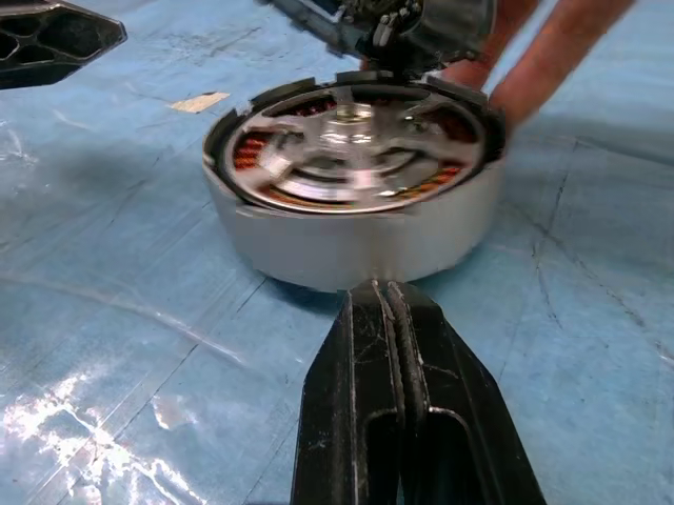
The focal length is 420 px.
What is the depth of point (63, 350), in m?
0.124
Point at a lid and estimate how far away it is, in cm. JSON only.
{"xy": [405, 37], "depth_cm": 12.4}
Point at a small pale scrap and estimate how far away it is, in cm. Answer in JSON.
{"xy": [197, 104], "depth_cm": 23.6}
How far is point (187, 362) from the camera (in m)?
0.118
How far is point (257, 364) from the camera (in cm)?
11.5
